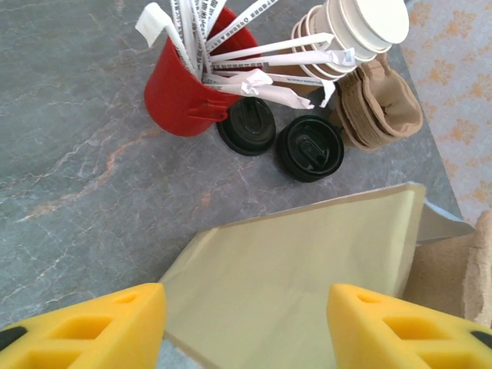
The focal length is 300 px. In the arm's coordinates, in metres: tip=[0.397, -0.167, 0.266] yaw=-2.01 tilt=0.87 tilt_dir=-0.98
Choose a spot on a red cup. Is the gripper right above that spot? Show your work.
Red cup: at (181, 105)
Spot straight below the gripper: (119, 278)
Gap right in the picture ~ 0.034 m
Gap up in the picture ~ 0.166 m
Picture right, in the arm's axes = (cos(yaw), sin(yaw)) = (cos(-2.01), sin(-2.01)) = (-0.425, -0.905)
Picture up, in the arm's axes = (-sin(yaw), cos(yaw)) = (0.905, -0.425)
Move = gap right * picture right + gap up * picture up = 0.034 * (-0.425, -0.905) + 0.166 * (0.905, -0.425) = (0.136, -0.101) m
Goal = tip + move = (0.397, -0.167) + (0.136, -0.101) = (0.533, -0.268) m
Length of the move = sqrt(0.136**2 + (-0.101)**2) = 0.169 m
Lined up (within 0.02 m)? 0.169 >= 0.02, so no
